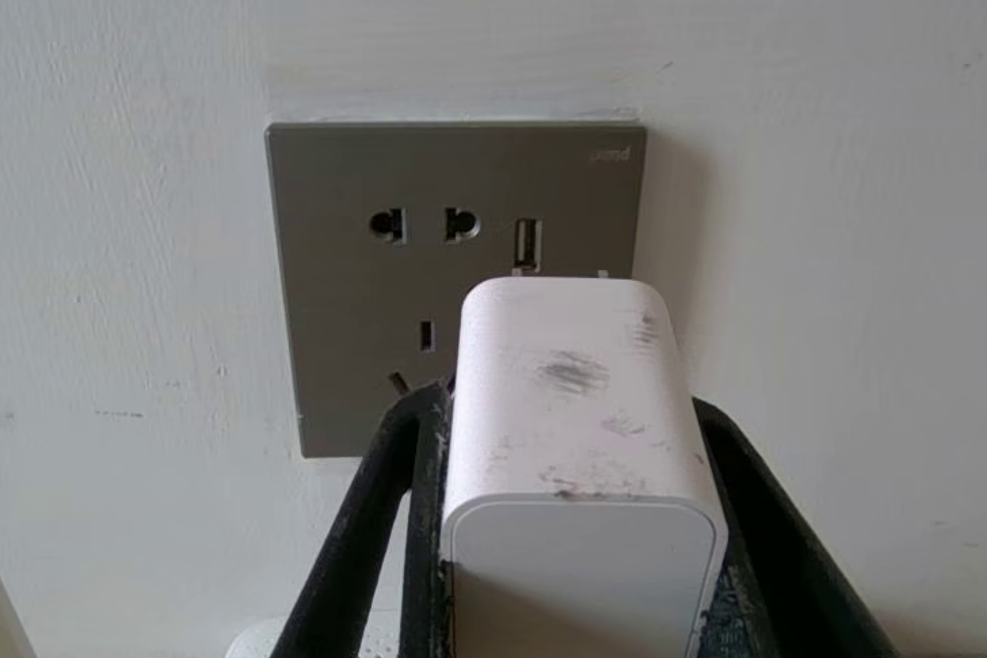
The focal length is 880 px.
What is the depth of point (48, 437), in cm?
23.8
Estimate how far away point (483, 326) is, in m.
0.116
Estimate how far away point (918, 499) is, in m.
0.267
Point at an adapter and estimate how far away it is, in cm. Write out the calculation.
Location: (576, 524)
Opposite edges: (441, 543), (727, 543)
Span in the image = 727 − 441 = 286 px
Real span ≈ 3.0 cm
Distance = focal length × real span ÷ span in the image = 880 × 3.0 ÷ 286 = 9.2 cm
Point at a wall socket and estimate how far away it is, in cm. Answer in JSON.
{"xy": [372, 280], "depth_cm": 21.1}
